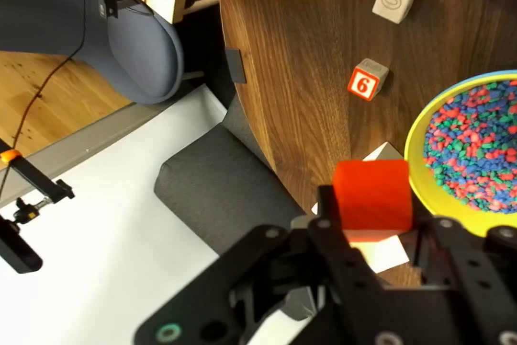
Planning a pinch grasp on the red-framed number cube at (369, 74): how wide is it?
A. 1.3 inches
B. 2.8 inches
A. 1.3 inches

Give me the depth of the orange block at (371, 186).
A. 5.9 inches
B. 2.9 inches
A. 5.9 inches

